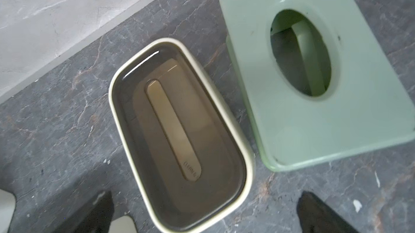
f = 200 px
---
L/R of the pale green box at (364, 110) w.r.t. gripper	right
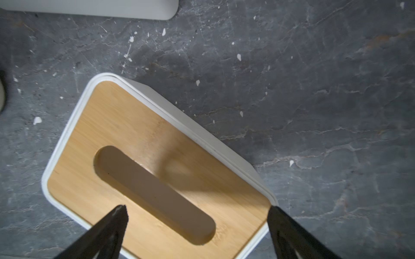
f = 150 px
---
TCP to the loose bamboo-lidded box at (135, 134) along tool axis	0.04 m
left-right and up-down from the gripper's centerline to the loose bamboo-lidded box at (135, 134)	0.05 m to the left; 0.03 m up
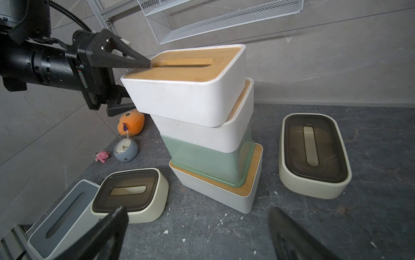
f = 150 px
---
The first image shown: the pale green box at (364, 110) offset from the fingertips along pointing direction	0.06 m
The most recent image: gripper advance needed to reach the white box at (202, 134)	0.15 m
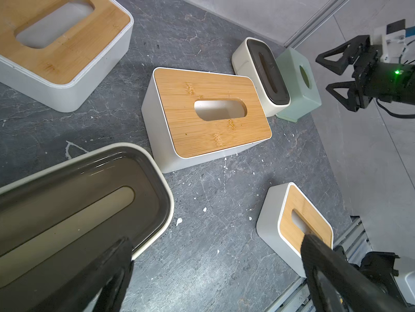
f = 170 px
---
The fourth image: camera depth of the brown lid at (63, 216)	0.17 m
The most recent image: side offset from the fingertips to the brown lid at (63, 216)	0.15 m to the left
